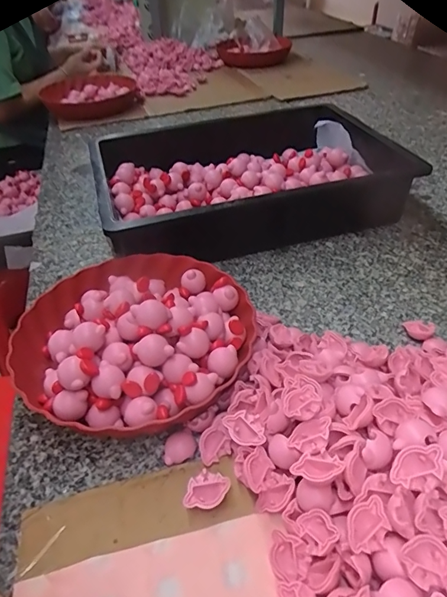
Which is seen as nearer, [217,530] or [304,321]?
[217,530]

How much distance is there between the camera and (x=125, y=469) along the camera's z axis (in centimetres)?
37.9

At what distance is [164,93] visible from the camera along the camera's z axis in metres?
1.108

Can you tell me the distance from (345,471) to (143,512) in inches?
6.30

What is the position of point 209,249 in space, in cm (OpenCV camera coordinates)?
(-1.8, -6.4, 57.1)

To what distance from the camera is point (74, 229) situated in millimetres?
683

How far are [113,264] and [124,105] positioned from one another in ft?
2.207

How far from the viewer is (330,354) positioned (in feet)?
1.374

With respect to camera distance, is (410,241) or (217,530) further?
(410,241)

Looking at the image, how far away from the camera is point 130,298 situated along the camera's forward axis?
439mm

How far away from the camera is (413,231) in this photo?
62.8 centimetres

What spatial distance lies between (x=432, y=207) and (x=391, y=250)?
0.462 ft

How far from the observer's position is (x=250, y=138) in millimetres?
780

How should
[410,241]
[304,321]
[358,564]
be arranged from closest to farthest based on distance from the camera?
1. [358,564]
2. [304,321]
3. [410,241]

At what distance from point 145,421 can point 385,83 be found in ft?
3.642

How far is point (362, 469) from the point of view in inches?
12.21

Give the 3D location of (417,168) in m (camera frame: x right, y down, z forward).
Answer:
(0.261, -0.175, 0.591)

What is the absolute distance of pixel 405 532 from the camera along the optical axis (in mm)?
276

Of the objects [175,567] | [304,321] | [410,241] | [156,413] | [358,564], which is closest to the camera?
[358,564]

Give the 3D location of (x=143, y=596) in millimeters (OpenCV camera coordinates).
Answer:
(-55, 206, 303)

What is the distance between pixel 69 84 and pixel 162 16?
0.474m

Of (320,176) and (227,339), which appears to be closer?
(227,339)

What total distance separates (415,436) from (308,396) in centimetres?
8.4
